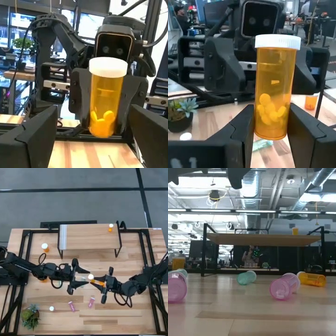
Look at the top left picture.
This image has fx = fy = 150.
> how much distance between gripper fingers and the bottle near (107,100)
The gap from the gripper tips to the bottle near (107,100) is around 0.013 meters.
